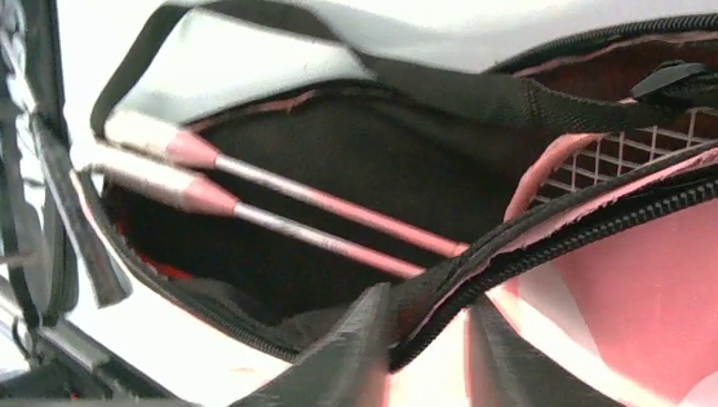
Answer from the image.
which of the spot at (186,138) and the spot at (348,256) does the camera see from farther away the spot at (186,138)
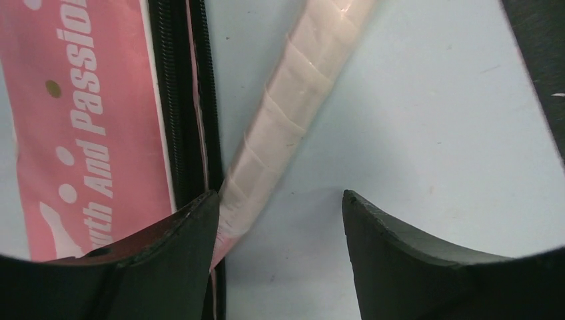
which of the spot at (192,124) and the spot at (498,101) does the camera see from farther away the spot at (192,124)
